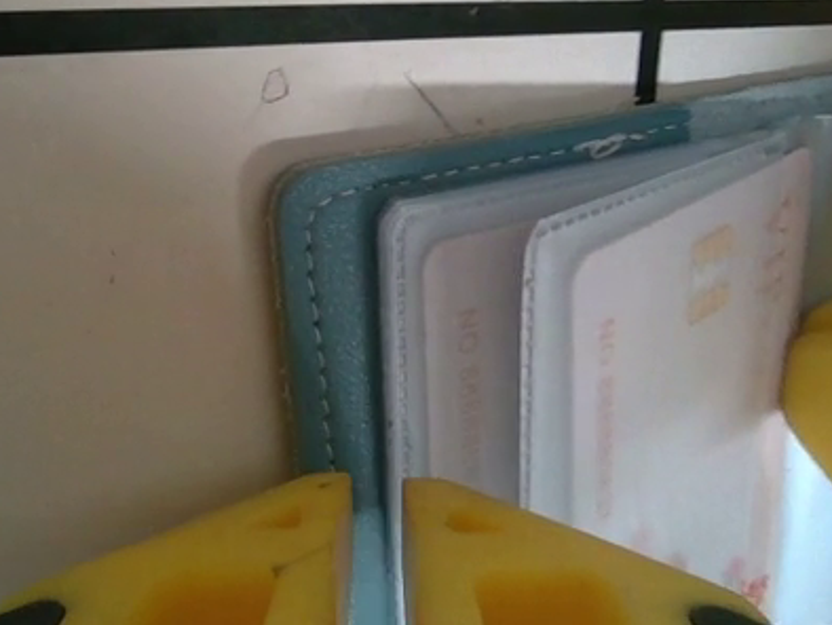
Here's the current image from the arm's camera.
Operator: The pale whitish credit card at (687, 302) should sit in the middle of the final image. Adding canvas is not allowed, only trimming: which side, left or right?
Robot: left
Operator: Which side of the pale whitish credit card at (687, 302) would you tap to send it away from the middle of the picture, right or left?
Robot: left
